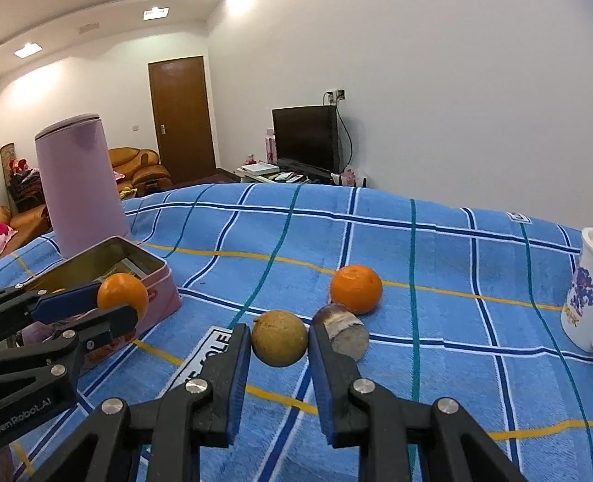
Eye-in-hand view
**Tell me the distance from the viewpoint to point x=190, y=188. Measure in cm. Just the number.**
44.8

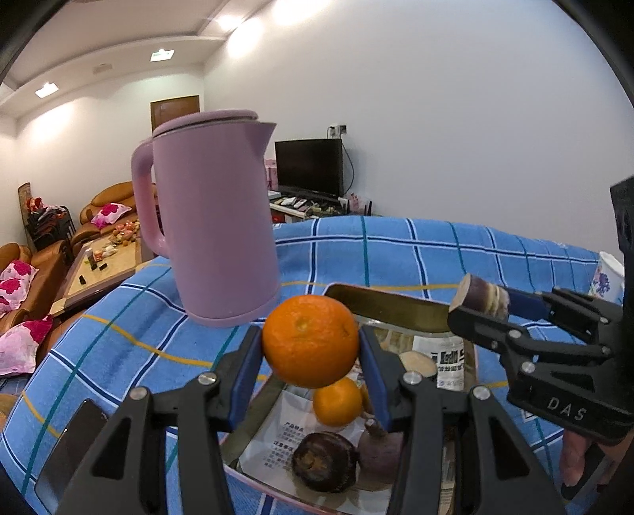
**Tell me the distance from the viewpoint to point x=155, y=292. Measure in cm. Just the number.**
28.0

